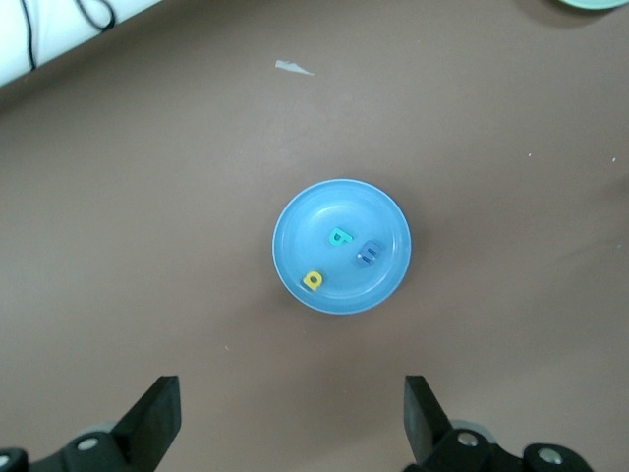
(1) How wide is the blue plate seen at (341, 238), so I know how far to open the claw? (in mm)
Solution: 196 mm
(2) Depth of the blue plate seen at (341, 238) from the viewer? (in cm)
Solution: 55.6 cm
